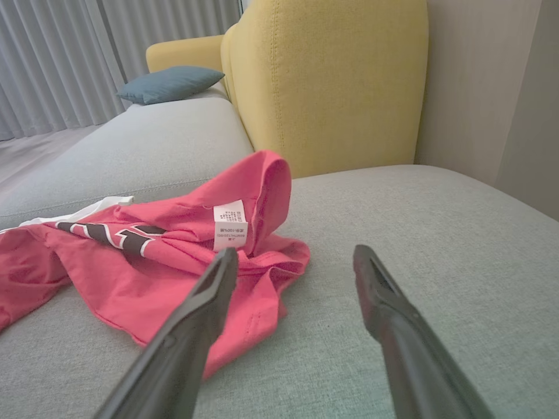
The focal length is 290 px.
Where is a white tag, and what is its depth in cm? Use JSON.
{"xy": [230, 236], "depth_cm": 22.9}
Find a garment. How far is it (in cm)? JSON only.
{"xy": [2, 277], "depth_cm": 21.7}
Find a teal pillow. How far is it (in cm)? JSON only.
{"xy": [178, 82], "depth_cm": 149.1}
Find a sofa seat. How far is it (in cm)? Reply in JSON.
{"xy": [540, 312], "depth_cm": 19.6}
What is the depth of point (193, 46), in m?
2.37
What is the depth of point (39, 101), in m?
3.00
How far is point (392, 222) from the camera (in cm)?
30.3
